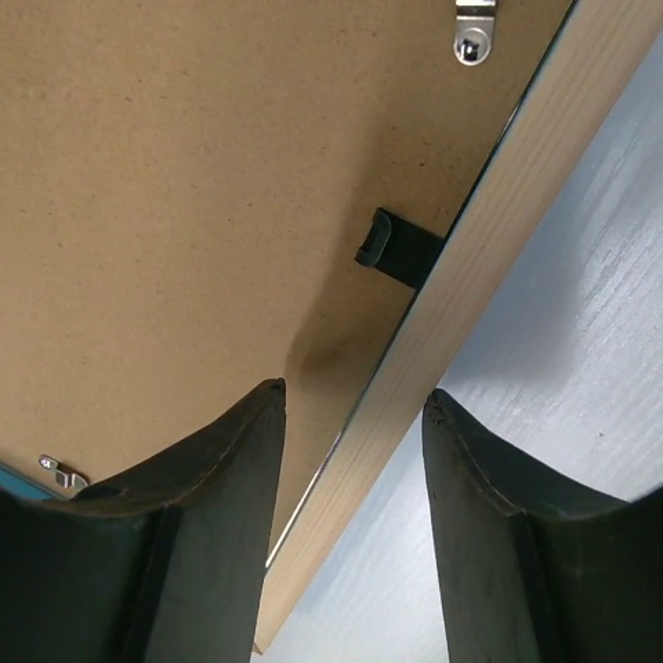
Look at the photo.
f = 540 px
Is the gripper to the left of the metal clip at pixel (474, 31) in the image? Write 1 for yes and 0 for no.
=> 1
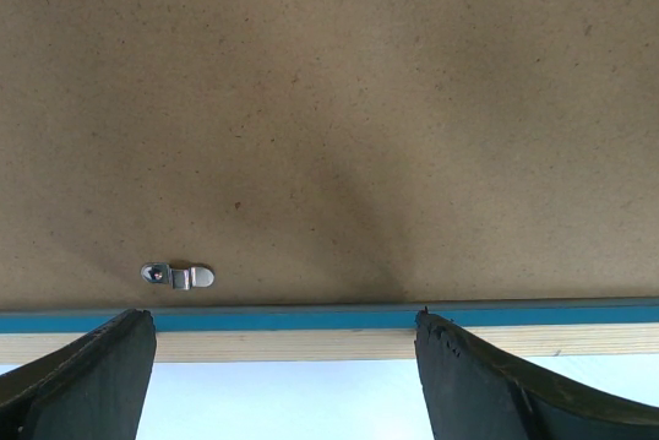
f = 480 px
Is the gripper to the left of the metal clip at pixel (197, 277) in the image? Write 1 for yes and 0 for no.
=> 0
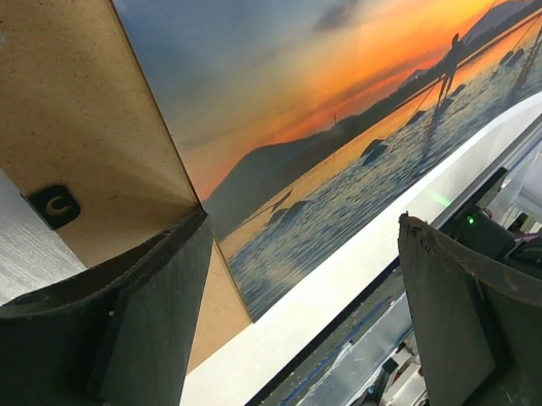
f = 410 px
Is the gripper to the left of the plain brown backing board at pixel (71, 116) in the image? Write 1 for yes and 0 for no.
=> 0
